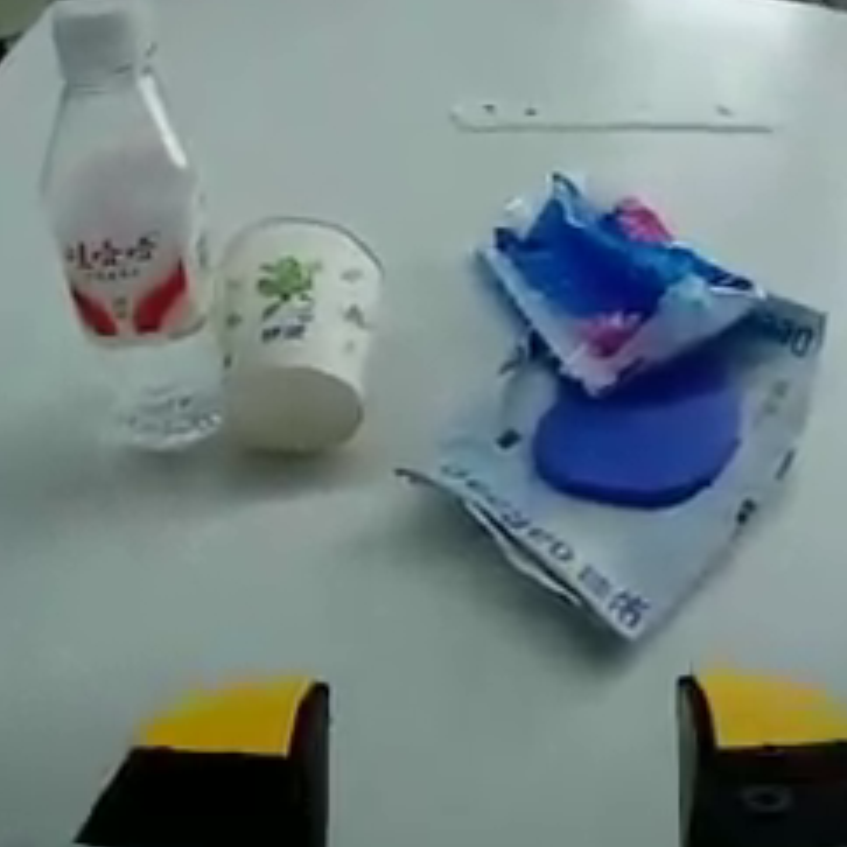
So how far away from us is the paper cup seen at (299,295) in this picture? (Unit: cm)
27.1

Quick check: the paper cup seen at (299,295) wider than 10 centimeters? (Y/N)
N

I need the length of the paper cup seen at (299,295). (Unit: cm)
9.4

